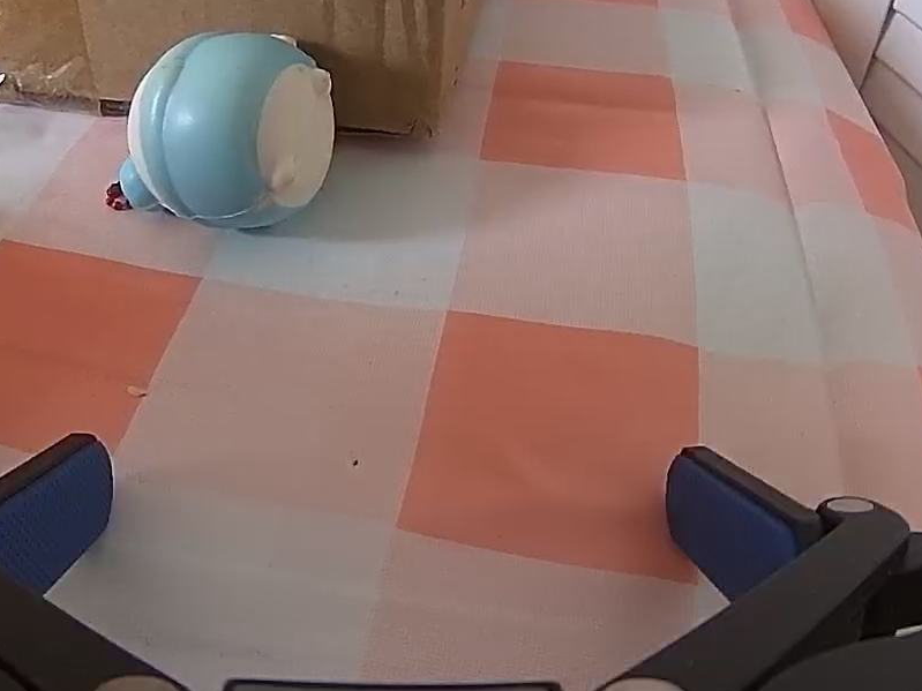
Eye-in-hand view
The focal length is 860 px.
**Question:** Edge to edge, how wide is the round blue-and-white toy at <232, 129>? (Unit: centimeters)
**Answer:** Roughly 4.7 centimeters.

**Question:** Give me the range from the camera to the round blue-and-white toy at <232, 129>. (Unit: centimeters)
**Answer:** Roughly 17.7 centimeters.

